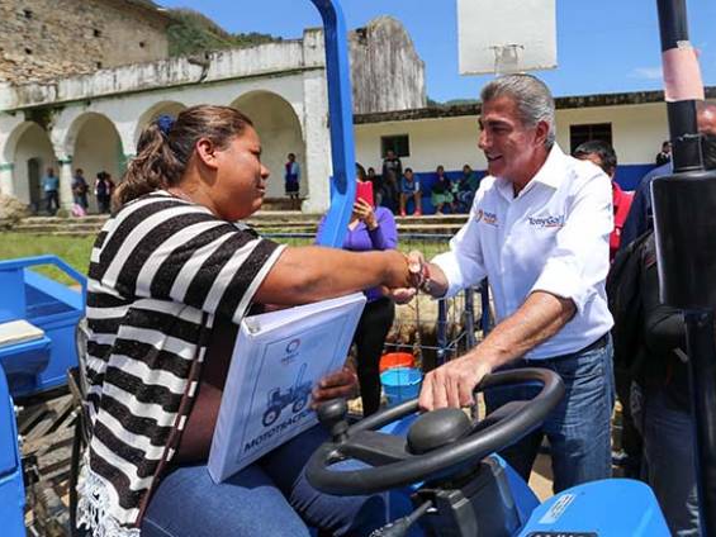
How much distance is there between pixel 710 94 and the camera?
13.9 m

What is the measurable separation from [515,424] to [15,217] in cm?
2481

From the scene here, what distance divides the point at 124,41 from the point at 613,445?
2909 cm

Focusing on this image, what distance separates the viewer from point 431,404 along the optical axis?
49.9 inches

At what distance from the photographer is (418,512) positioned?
1001 millimetres

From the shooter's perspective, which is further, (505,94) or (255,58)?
(255,58)

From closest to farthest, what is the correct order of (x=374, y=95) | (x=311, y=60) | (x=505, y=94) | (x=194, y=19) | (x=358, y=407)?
(x=505, y=94) < (x=358, y=407) < (x=311, y=60) < (x=374, y=95) < (x=194, y=19)

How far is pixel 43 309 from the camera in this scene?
13.6 ft

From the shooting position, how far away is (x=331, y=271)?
53.8 inches

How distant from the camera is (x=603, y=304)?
201cm

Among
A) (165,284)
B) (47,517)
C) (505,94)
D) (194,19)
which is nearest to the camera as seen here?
(165,284)

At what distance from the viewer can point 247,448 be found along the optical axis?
4.78 ft

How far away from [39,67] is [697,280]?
27986 millimetres

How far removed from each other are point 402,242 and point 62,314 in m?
3.62

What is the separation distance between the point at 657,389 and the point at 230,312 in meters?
1.52

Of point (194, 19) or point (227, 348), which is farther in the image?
point (194, 19)

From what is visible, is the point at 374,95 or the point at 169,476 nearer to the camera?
the point at 169,476

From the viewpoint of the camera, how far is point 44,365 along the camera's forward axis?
3.70 metres

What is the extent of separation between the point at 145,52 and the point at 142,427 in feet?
102

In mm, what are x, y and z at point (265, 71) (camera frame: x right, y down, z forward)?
(-2667, -5689, 17432)

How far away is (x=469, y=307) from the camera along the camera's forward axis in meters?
3.88

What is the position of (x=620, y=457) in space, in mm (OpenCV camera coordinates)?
(1452, 1048, 3301)

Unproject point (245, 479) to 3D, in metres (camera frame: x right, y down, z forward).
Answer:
(-0.27, 0.51, 1.47)
